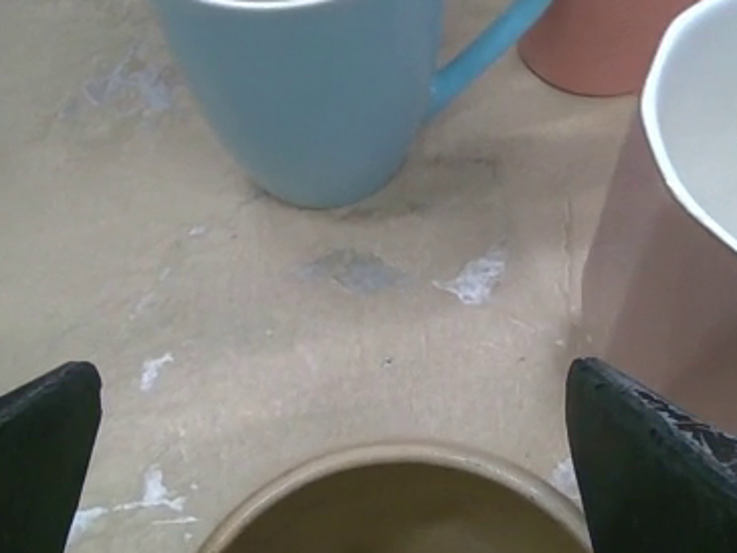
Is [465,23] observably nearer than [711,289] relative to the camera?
No

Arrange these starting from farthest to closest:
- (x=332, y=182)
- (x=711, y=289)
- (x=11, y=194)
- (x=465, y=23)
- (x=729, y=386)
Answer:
1. (x=465, y=23)
2. (x=11, y=194)
3. (x=332, y=182)
4. (x=729, y=386)
5. (x=711, y=289)

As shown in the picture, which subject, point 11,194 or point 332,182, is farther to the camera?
point 11,194

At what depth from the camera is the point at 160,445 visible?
0.24 meters

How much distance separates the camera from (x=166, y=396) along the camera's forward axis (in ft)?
0.80

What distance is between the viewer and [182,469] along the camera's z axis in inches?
9.21

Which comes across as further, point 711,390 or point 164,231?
point 164,231

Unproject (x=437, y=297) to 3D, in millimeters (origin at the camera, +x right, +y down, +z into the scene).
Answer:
(22, 7, 255)

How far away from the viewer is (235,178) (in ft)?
0.92

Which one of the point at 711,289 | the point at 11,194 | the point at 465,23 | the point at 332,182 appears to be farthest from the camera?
the point at 465,23

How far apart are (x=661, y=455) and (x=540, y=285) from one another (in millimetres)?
155

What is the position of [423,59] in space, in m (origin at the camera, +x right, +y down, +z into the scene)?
(0.016, -0.063, 0.225)

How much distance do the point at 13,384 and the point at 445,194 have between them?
6.08 inches

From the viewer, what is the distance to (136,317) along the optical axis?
258mm

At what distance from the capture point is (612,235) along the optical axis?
0.568 ft

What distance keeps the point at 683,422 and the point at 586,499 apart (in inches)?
1.28

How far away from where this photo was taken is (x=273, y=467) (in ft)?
0.76

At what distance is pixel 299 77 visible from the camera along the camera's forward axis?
7.93 inches

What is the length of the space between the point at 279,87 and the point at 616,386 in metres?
0.12

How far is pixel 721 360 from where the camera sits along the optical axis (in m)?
0.16

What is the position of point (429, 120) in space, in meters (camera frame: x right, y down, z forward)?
(0.022, -0.057, 0.285)

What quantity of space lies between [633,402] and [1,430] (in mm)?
91

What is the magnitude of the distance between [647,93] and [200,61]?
0.372 feet
